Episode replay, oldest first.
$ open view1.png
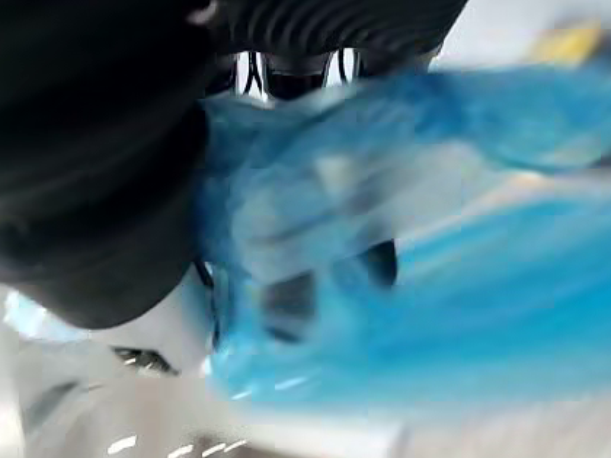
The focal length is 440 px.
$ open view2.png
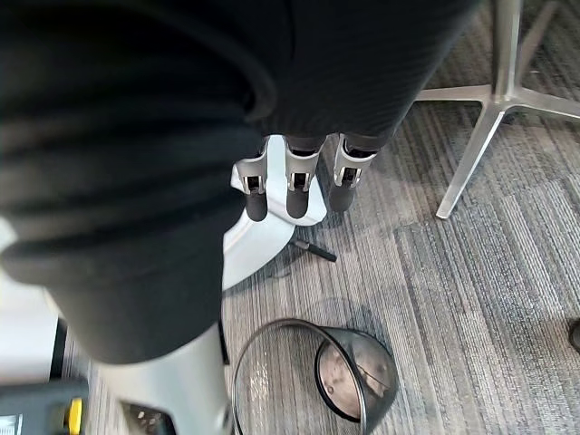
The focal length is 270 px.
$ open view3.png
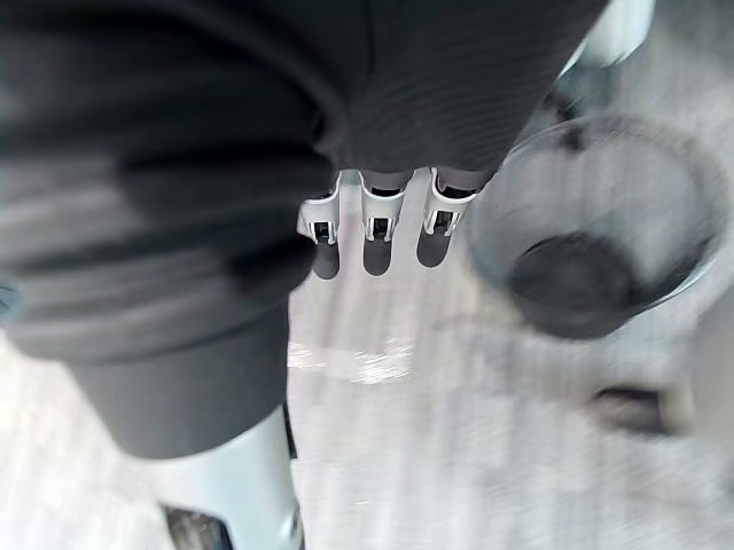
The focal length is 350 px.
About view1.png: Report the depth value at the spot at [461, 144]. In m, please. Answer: Depth: 0.102 metres.
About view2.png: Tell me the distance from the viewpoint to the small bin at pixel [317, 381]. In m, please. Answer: Somewhere near 0.583 metres.
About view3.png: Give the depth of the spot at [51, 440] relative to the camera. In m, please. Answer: The depth is 1.165 metres.
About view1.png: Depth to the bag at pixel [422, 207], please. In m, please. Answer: Somewhere near 0.113 metres.
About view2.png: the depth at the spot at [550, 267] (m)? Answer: I'd say 0.426 metres.
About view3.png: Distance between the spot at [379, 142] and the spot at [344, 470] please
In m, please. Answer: approx 0.661 metres
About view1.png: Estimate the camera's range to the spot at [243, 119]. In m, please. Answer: Its depth is about 0.090 metres.
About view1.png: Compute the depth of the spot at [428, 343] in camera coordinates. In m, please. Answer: The spot at [428, 343] sits about 0.123 metres away.
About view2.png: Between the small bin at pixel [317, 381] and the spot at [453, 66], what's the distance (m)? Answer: ~0.732 metres
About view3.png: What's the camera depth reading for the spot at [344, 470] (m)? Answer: Looks like 0.624 metres.
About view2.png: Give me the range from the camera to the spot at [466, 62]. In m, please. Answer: Approximately 0.561 metres.
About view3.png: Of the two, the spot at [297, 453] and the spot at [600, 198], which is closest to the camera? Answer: I'd say the spot at [600, 198].
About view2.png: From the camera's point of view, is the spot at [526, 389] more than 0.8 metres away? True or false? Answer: False
